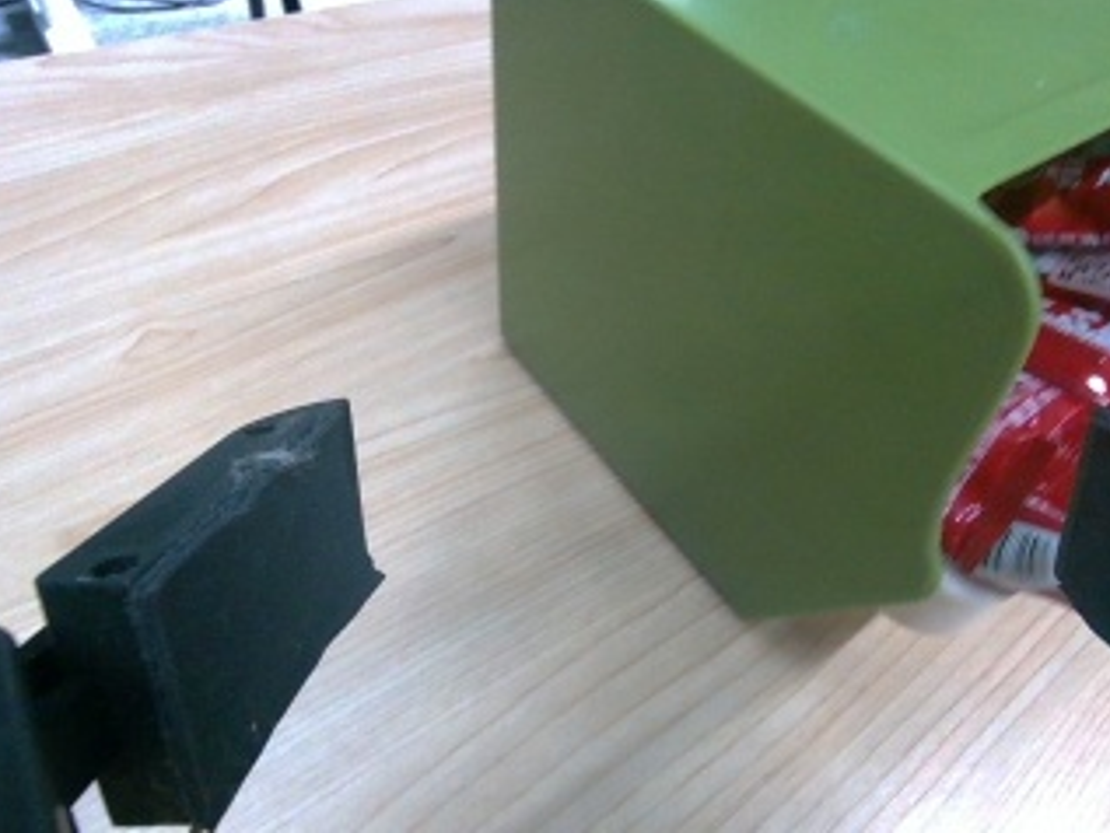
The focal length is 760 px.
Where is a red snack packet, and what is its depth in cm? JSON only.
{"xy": [1090, 201], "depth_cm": 17.5}
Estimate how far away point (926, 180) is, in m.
0.102
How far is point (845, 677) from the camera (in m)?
0.191
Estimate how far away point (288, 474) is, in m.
0.075
